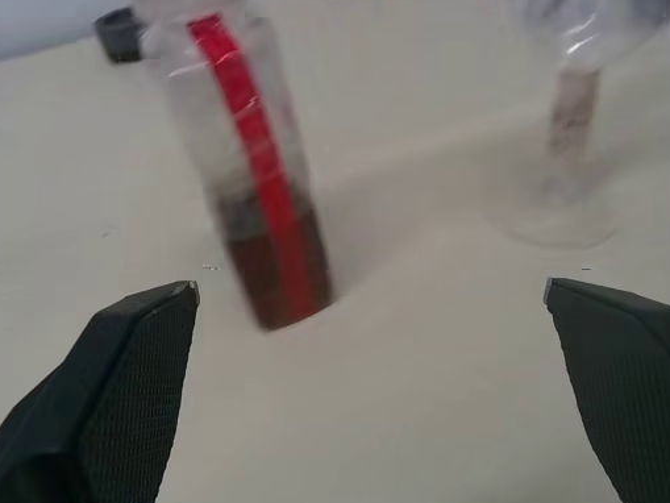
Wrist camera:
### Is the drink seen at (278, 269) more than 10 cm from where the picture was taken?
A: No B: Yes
B

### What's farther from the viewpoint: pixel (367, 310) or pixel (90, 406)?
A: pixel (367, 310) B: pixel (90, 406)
A

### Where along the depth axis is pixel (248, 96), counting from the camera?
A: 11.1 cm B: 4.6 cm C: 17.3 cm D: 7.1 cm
C

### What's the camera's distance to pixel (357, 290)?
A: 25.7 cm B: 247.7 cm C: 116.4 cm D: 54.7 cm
A

